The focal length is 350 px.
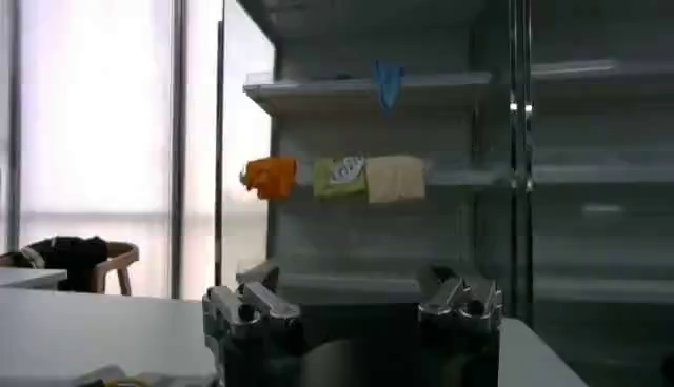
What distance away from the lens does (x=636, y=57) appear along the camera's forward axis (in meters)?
1.070

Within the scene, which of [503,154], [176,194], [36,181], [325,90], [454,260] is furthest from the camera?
[36,181]

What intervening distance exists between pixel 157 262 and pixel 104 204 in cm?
51.4

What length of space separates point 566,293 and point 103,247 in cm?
218.9

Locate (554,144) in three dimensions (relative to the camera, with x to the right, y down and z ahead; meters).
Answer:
(0.865, -0.225, 1.402)

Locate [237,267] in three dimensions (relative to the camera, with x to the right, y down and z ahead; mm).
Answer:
(-390, 255, 1314)

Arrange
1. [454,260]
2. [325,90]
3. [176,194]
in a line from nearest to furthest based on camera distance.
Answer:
[325,90] → [454,260] → [176,194]

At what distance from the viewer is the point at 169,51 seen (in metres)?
2.063

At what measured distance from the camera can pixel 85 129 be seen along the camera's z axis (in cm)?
217.9

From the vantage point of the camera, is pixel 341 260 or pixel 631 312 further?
pixel 341 260

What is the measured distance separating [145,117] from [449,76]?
1.791 metres

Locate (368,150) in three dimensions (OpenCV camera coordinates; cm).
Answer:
(12.4, -22.4, 159.6)

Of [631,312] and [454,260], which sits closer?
[631,312]

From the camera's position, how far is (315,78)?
5.427ft

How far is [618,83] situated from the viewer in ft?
3.724

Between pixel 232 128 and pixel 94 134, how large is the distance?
4.817 ft

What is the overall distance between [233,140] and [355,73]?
0.686 metres

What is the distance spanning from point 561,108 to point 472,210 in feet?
1.769

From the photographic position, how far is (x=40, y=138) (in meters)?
2.243

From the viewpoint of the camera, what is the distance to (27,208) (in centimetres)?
225.8

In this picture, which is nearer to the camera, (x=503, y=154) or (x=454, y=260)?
(x=503, y=154)

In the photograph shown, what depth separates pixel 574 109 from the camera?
1398mm

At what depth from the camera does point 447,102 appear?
136.0 cm
